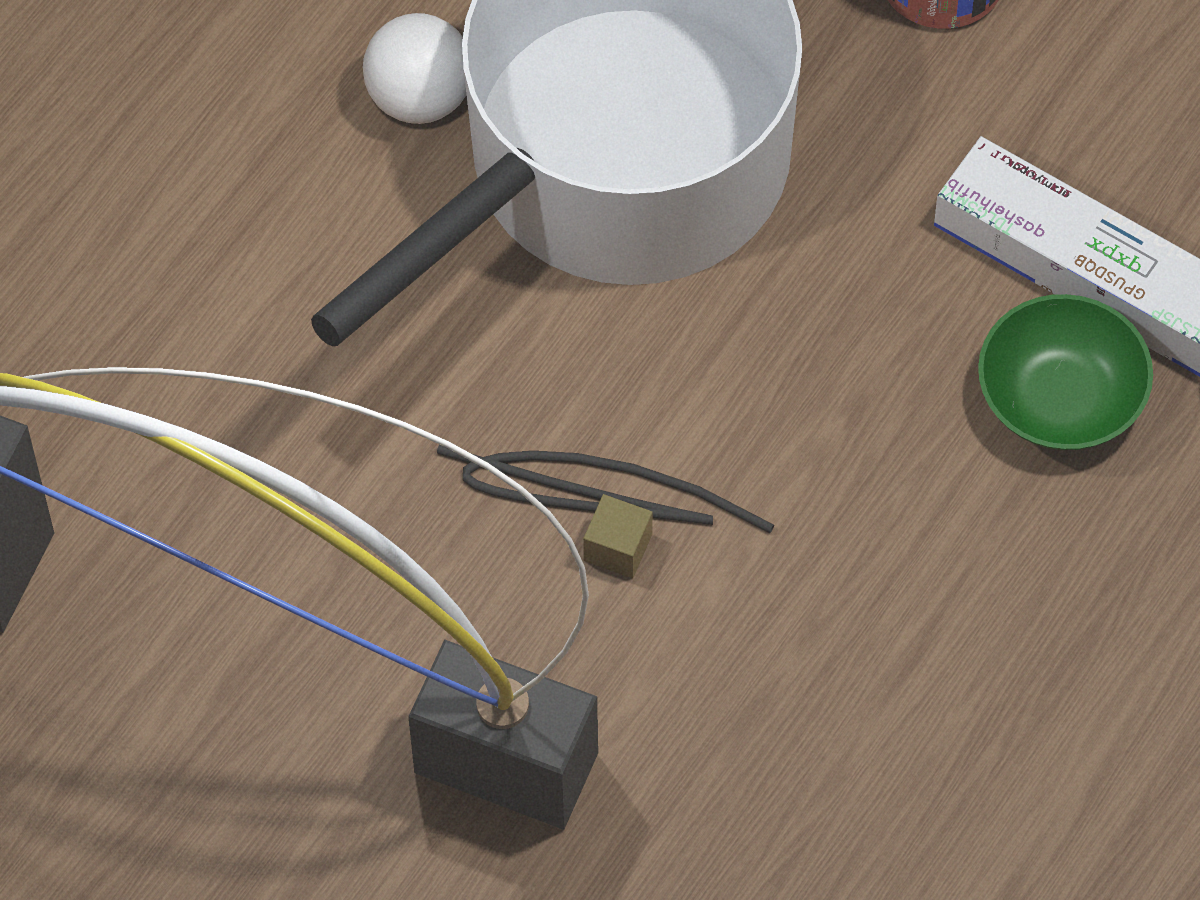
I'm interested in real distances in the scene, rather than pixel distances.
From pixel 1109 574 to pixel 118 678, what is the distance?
1.895ft

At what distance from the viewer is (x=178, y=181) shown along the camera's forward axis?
2.90m

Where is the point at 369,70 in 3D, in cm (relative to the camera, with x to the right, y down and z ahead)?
(-13.9, -22.9, 288.1)

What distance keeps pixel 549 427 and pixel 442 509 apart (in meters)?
0.08

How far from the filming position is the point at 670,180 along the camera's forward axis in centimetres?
289.5

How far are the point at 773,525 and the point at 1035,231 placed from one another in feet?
0.78

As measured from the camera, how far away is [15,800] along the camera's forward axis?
2.72 metres

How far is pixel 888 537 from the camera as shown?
279.0 cm

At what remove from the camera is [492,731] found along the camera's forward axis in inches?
104.12

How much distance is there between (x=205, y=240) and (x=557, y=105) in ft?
0.76

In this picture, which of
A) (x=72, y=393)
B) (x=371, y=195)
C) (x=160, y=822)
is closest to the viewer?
(x=72, y=393)

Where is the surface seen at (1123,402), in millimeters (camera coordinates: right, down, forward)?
(309, -28, 2816)

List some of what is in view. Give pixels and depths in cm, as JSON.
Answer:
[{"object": "pot", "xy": [611, 140], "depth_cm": 290.8}]

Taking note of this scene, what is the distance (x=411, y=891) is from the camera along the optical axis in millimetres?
2693

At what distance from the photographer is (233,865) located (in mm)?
2701

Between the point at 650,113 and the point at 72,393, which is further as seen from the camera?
the point at 650,113

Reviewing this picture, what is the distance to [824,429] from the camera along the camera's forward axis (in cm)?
282.2

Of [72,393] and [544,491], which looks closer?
[72,393]
